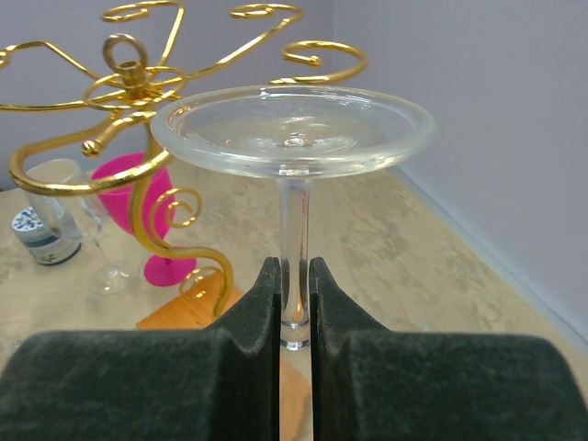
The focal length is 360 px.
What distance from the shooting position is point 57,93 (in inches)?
25.35

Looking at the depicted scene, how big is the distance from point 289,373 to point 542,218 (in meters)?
0.356

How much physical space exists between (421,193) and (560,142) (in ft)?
0.811

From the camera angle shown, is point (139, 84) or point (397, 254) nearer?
point (139, 84)

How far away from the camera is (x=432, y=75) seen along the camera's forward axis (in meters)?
0.545

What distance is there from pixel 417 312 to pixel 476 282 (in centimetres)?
10.0

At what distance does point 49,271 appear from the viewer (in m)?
0.525

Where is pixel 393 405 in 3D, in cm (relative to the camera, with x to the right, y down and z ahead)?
(0.8, 1.5, 3.1)

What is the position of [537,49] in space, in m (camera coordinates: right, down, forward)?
(0.256, -0.191, 0.385)

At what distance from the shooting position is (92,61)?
0.635 m

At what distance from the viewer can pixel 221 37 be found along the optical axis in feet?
2.279

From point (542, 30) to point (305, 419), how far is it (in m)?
0.471

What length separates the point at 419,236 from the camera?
0.546 metres

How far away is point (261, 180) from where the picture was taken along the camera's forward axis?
662 mm

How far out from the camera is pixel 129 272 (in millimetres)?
517

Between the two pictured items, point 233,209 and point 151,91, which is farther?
point 233,209

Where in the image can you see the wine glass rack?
(129,78)

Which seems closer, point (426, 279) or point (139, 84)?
point (139, 84)

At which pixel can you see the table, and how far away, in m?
(413, 258), 0.515 m
